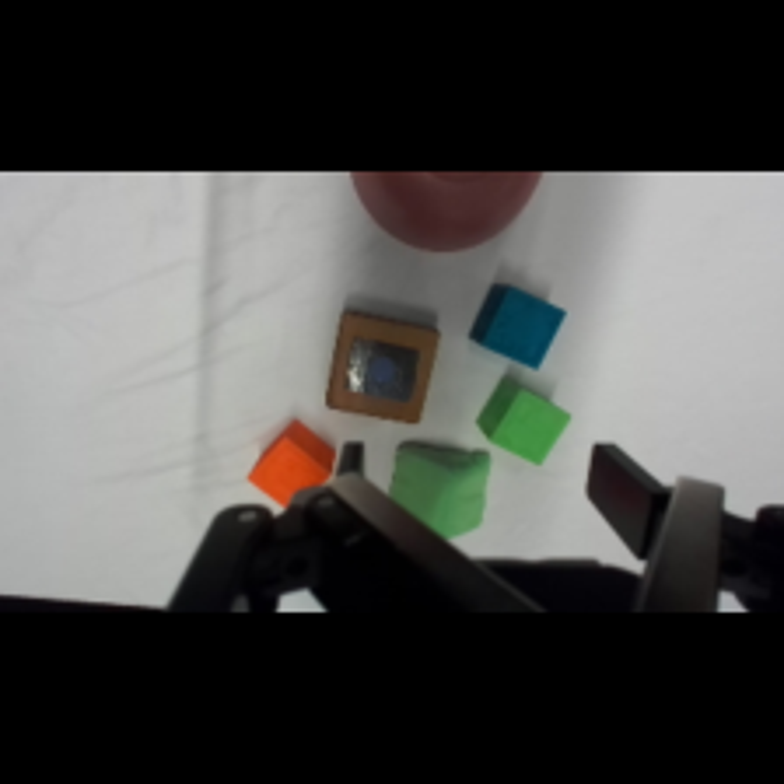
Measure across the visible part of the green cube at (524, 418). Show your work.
Real size ≈ 5.7 cm
Opposite edges: (506, 450), (538, 396)
Size in pixels = √((538 − 506)² + (450 − 396)²) = 63 px
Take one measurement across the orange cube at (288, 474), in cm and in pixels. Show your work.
Real size ≈ 6.3 cm
Opposite edges: (273, 495), (316, 439)
Size in pixels = √((316 − 273)² + (495 − 439)²) = 71 px
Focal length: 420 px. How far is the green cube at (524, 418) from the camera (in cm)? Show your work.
Distance = focal length × real size ÷ size in pixels = 420 × 5.7 ÷ 63 = 38.0 cm
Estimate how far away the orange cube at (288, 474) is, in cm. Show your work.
Distance = focal length × real size ÷ size in pixels = 420 × 6.3 ÷ 71 = 37.3 cm
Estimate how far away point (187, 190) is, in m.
0.365
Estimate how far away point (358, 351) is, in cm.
37.1
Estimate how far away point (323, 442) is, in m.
0.427
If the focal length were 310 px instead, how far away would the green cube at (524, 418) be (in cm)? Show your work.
Distance = focal length × real size ÷ size in pixels = 310 × 5.7 ÷ 63 = 28.0 cm
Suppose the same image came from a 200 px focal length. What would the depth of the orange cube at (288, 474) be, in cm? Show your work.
Distance = focal length × real size ÷ size in pixels = 200 × 6.3 ÷ 71 = 17.7 cm
